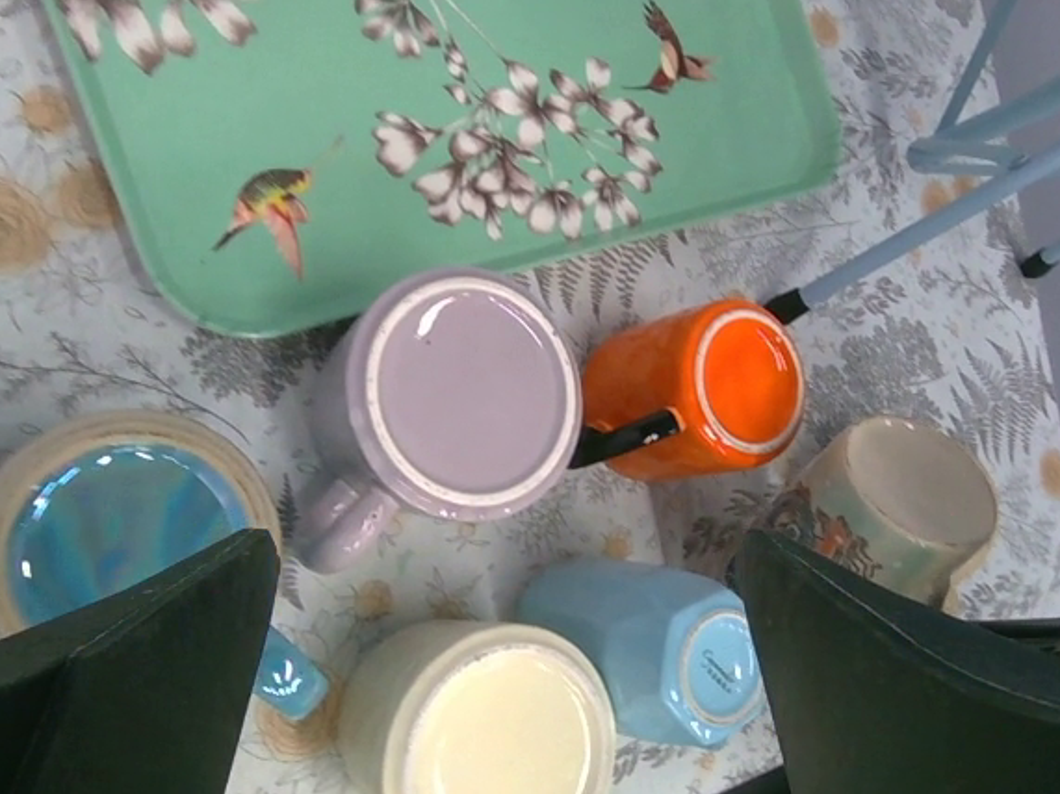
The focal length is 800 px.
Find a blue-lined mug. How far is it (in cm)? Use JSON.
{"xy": [114, 520], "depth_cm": 22.3}
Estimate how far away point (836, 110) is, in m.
0.53
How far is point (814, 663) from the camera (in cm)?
11.3
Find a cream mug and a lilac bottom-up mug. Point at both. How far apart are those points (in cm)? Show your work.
Cream mug: at (485, 752), depth ≈ 30.2 cm
Lilac bottom-up mug: at (448, 390), depth ≈ 31.1 cm
Offset across the image ≈ 13.8 cm
Depth offset = 31.1 − 30.2 = 0.9 cm
Total distance = √(offset across the image² + depth offset²) = √(13.8² + 0.9²) = 13.8 cm
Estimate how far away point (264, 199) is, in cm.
36.3
